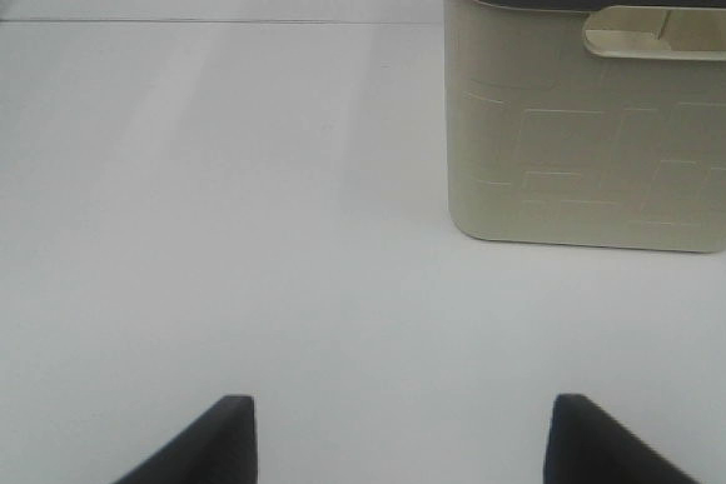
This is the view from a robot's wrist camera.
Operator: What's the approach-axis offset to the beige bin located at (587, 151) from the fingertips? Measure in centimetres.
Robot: 28.9 centimetres
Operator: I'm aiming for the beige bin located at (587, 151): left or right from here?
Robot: Right
